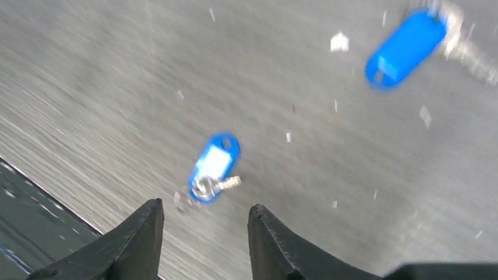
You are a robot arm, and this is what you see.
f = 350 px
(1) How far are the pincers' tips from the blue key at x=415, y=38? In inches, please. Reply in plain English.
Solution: I estimate 6 inches.
